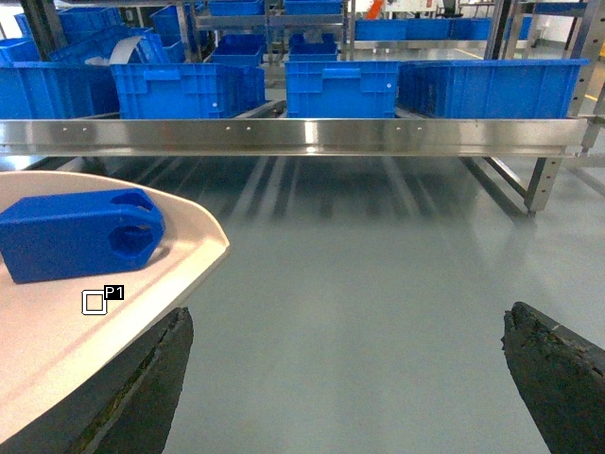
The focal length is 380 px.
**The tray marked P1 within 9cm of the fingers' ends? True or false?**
False.

